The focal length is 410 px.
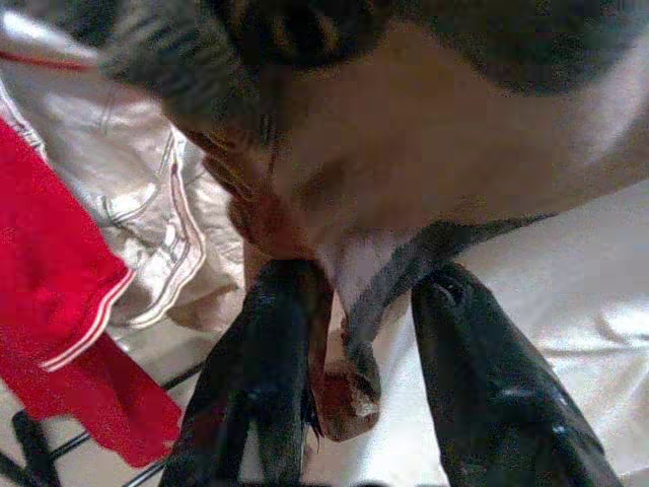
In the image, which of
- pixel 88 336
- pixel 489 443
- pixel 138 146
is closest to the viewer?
pixel 489 443

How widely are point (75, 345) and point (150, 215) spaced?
0.752ft

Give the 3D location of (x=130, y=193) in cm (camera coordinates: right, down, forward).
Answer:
(-26.3, -6.6, 53.9)

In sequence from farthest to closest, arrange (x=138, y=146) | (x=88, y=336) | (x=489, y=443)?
(x=138, y=146), (x=88, y=336), (x=489, y=443)

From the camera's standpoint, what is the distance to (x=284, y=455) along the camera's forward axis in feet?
0.21

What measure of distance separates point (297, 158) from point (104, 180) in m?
0.54

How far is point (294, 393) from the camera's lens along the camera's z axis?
6.5 centimetres

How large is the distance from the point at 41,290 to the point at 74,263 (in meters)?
0.03

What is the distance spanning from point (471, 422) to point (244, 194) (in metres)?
0.05

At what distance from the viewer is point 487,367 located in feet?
0.21

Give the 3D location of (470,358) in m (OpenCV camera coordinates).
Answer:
(0.022, 0.018, 0.066)

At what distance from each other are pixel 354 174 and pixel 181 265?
1.274 feet

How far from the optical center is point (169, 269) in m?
0.43

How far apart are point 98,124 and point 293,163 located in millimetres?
464

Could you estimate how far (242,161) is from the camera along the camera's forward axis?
6.9 centimetres

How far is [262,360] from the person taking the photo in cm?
6.5

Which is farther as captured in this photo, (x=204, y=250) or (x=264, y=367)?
(x=204, y=250)

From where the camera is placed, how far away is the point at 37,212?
281mm

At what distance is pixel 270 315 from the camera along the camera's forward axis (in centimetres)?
7.1

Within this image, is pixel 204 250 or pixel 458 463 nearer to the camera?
pixel 458 463

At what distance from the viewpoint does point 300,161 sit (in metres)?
0.07

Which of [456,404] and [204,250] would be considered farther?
[204,250]

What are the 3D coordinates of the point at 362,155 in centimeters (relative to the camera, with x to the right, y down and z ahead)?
(0.6, -1.5, 7.1)
